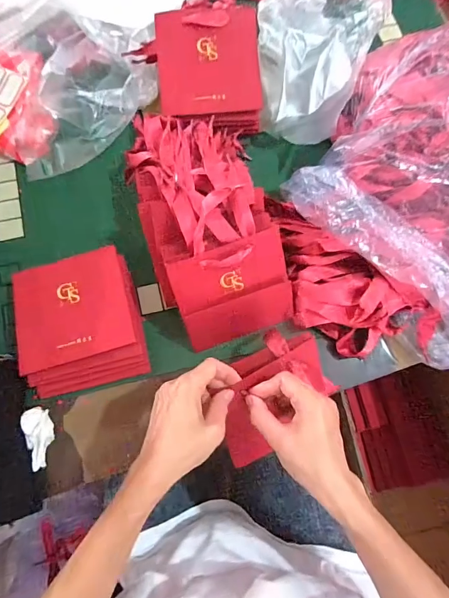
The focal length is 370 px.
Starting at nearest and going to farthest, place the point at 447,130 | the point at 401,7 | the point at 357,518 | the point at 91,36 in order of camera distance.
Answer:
the point at 357,518 → the point at 447,130 → the point at 91,36 → the point at 401,7

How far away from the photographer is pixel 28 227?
519 millimetres

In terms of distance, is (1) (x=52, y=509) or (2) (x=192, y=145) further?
(1) (x=52, y=509)

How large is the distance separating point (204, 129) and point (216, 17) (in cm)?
15.9

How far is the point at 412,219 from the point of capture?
462 millimetres

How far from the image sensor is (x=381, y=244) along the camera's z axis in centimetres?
45.0

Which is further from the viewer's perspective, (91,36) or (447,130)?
(91,36)

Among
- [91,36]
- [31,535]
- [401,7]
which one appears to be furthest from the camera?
[31,535]

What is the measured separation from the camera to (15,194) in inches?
20.88

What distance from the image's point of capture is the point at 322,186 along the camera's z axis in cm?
45.4

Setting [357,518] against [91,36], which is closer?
[357,518]

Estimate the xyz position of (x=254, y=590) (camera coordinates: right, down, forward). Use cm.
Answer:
(2.7, 26.4, 34.4)

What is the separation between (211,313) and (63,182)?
30.3cm

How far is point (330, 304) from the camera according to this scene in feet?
1.550

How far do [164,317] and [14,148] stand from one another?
32.5 cm

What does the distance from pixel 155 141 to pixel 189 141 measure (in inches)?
1.78

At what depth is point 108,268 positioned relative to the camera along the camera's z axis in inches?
18.74

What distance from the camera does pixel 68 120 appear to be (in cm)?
52.8

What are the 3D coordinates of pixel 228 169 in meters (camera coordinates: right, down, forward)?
(0.004, -0.157, 0.450)

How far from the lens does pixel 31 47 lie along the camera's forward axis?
0.534 m

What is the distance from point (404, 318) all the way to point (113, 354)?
0.380 m

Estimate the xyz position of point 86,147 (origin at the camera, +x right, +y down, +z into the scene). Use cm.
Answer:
(-20.7, -22.6, 54.5)

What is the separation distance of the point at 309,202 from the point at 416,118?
0.141 metres
